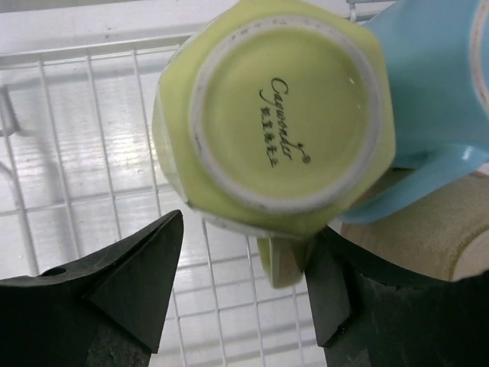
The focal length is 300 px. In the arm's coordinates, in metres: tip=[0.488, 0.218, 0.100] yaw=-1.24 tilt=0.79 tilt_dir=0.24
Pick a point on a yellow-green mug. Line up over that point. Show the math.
Yellow-green mug: at (273, 125)
Going straight down, the gripper lands at: (234, 196)
Offset right in the picture ~ 0.005 m
Offset up in the picture ~ 0.039 m
Picture right, in the arm's axes = (cos(yaw), sin(yaw)) = (cos(-1.24), sin(-1.24)) = (0.325, -0.946)
Picture up, in the arm's axes = (-sin(yaw), cos(yaw)) = (0.946, 0.325)
Move = offset right * picture right + offset up * picture up = 0.005 * (0.325, -0.946) + 0.039 * (0.946, 0.325) = (0.039, 0.008) m
New position = tip + move = (0.488, 0.218) + (0.039, 0.008) = (0.527, 0.226) m
Length of the move = sqrt(0.039**2 + 0.008**2) = 0.040 m
Lined up already (within 0.02 m)? 0.040 >= 0.02, so no
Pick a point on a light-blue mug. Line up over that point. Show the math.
Light-blue mug: at (433, 40)
Going straight down, the gripper lands at: (234, 196)
Offset right in the picture ~ 0.058 m
Offset up in the picture ~ 0.068 m
Picture right, in the arm's axes = (cos(yaw), sin(yaw)) = (cos(-1.24), sin(-1.24)) = (0.325, -0.946)
Picture up, in the arm's axes = (-sin(yaw), cos(yaw)) = (0.946, 0.325)
Move = offset right * picture right + offset up * picture up = 0.058 * (0.325, -0.946) + 0.068 * (0.946, 0.325) = (0.083, -0.033) m
New position = tip + move = (0.488, 0.218) + (0.083, -0.033) = (0.571, 0.185) m
Length of the move = sqrt(0.083**2 + (-0.033)**2) = 0.089 m
Lined up already (within 0.02 m)? 0.089 >= 0.02, so no
